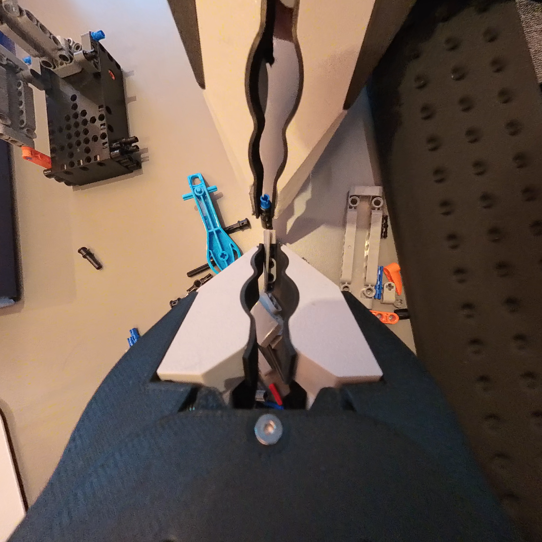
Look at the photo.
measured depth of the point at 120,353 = 20 cm
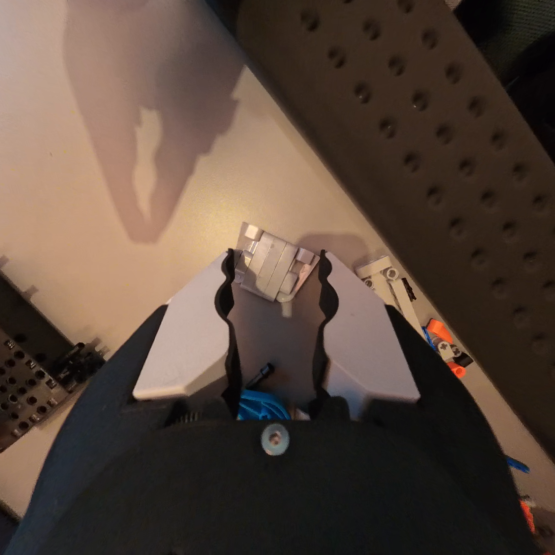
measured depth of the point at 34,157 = 15 cm
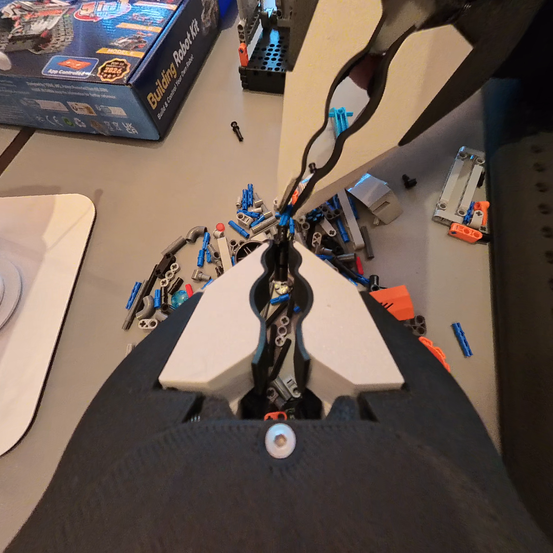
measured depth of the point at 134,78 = 23 cm
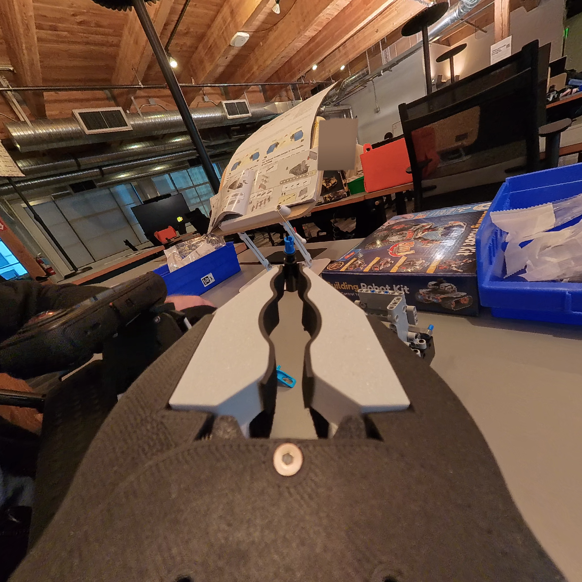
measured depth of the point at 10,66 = 315 cm
